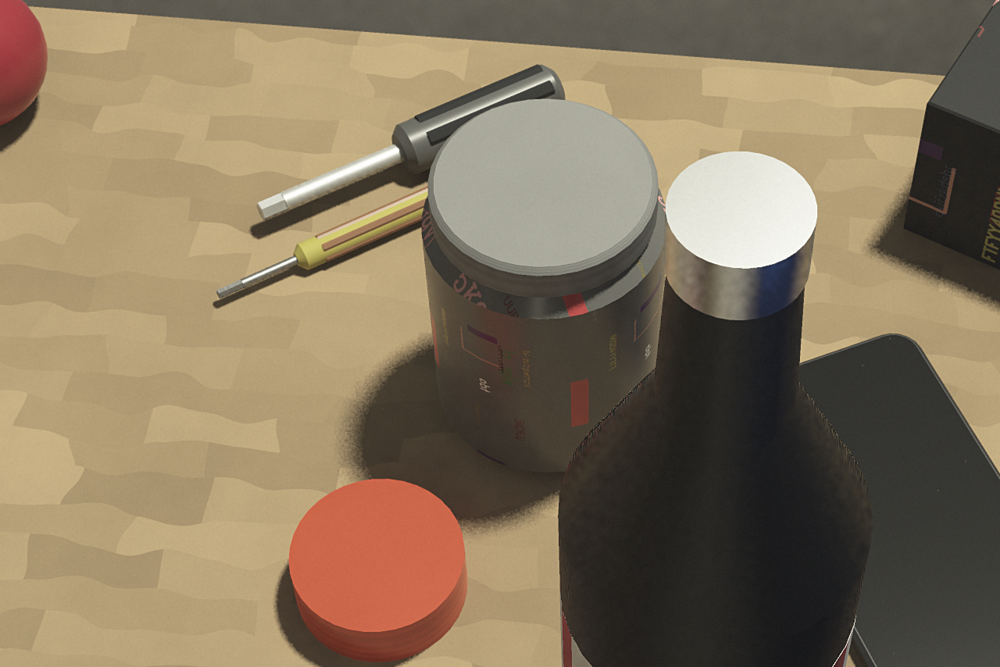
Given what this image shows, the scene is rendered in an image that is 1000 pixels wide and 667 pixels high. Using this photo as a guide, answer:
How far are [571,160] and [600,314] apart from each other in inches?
1.98

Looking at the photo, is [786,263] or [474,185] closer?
[786,263]

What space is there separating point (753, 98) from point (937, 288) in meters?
0.114

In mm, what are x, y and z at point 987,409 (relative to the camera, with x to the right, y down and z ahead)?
(173, 27, 748)

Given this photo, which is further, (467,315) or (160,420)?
(160,420)

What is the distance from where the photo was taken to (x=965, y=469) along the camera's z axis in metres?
0.724

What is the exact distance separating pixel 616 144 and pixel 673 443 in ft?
0.742

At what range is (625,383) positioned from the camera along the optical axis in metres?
0.705

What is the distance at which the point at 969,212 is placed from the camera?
0.769m

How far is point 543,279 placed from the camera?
0.648 meters

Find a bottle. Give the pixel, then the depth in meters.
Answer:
(718, 457), 0.461 meters

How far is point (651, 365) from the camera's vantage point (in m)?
0.717

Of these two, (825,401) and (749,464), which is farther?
(825,401)

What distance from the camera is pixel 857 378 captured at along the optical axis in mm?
748

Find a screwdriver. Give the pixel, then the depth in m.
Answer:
(422,137), 0.806 m

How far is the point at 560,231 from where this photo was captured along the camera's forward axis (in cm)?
65.4

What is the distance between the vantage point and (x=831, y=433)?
1.612ft

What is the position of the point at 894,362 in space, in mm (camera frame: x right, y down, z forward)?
(140, 10, 751)

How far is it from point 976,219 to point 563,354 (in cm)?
18.6
